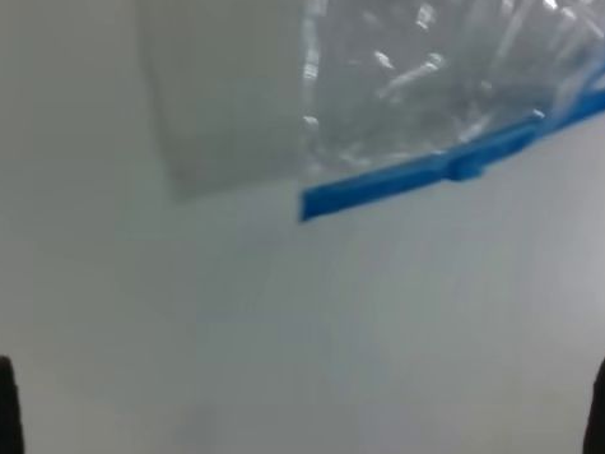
Operator: The surface at (301, 448) closer than 20 cm to the lens? (yes/no)
Robot: No
Operator: distance from camera to the surface at (484, 320), in cm?
Robot: 33.5 cm
Operator: the surface at (498, 102) vs the surface at (5, 338), which is further away
Robot: The surface at (498, 102)
